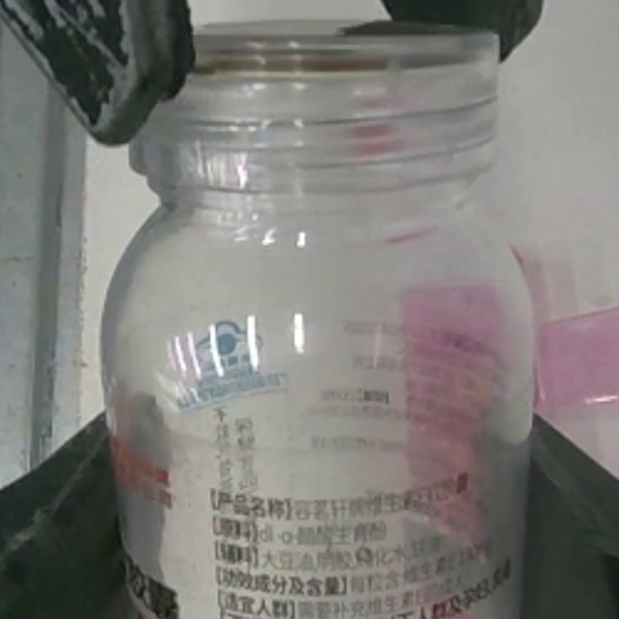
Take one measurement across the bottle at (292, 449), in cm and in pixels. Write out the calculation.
Actual size ≈ 4.6 cm
Endpoints: (115, 449), (526, 449)
Size in pixels = 526 - 115 = 411 px
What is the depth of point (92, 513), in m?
0.105
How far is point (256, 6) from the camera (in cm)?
38.5
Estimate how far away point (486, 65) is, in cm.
10.1
